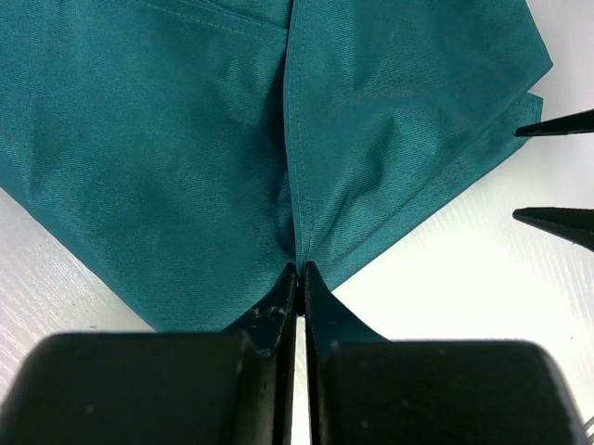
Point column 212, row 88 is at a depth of 15.2 cm.
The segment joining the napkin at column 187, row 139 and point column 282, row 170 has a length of 4.3 cm.
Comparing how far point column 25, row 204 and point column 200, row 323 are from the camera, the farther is point column 200, row 323.
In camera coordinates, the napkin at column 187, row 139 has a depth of 15.3 cm.
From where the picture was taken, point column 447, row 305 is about 22.1 cm away.
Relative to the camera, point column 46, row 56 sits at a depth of 13.1 cm.
